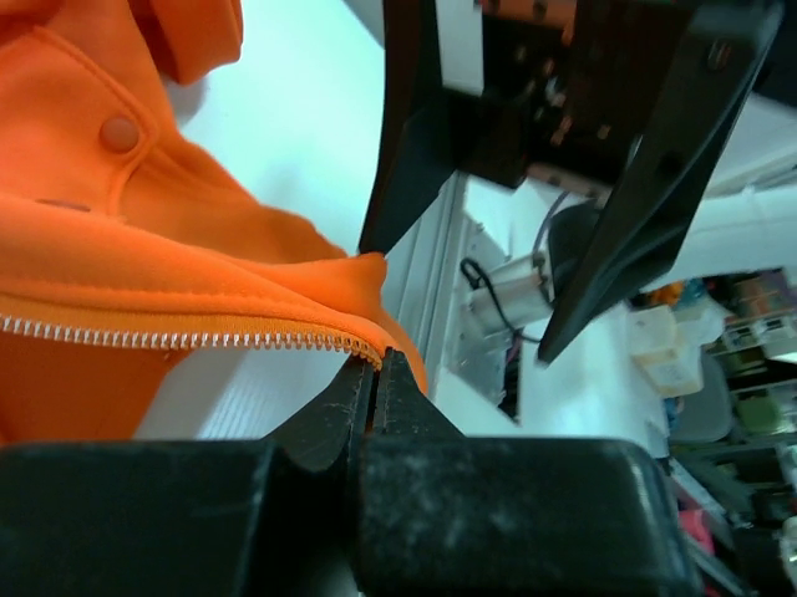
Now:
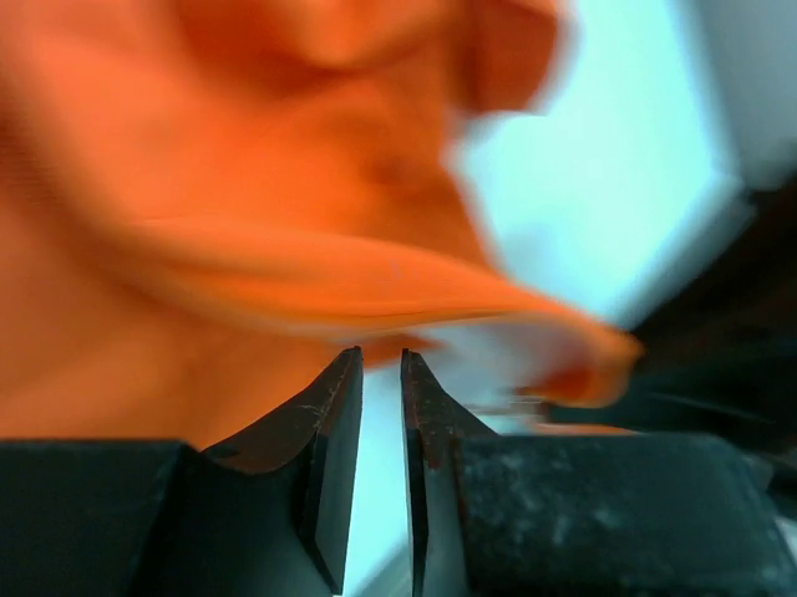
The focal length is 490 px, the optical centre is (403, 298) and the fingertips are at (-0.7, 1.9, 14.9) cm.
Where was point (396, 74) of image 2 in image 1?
[81, 22]
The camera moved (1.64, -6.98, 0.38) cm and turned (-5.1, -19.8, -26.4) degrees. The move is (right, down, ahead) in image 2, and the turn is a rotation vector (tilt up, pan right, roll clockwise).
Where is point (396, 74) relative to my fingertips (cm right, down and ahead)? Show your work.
Match in image 1: (81, 22)
Lens distortion: small
With the camera's turn undone = (81, 22) rotated by (5.1, 19.8, 26.4) degrees = (418, -78)
Shift in y = -78 - 74 = -152 px
Pixels from centre = -78 - 298 = -376 px
Depth = (focal length × move down - pixels from centre × move ahead) / shift = (490 × (-6.98) - (-376) × 0.38) / (-152) = (-3420.2 - (-142.88)) / (-152) = -3277.32 / (-152) = 21.6 cm
Right of the camera = (x - centre x) × depth / focal length = (396 - 403) × 21.6 / 490 = -0.3 cm
Down from the camera = (y - centre y) × depth / focal length = (74 - 298) × 21.6 / 490 = -9.9 cm
Offset = (right, down, depth) - fingertips = (-0.3, -9.9, 21.6) - (-0.7, 1.9, 14.9) = (0.4, -11.8, 6.7) cm
Between the fingers? no
